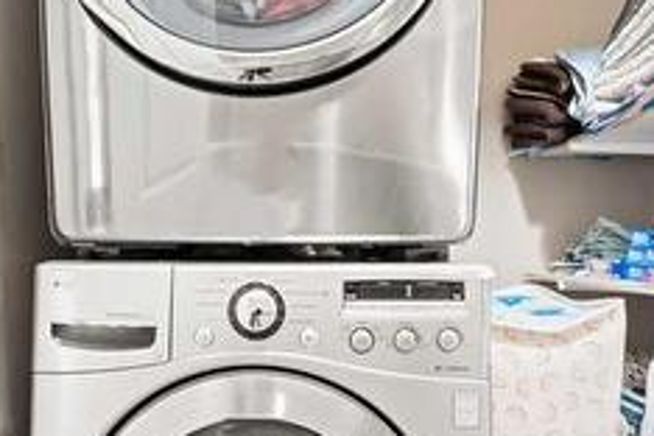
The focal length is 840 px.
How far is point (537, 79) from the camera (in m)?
2.35
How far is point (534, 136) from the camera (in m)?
2.35
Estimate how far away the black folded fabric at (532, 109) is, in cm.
234.2
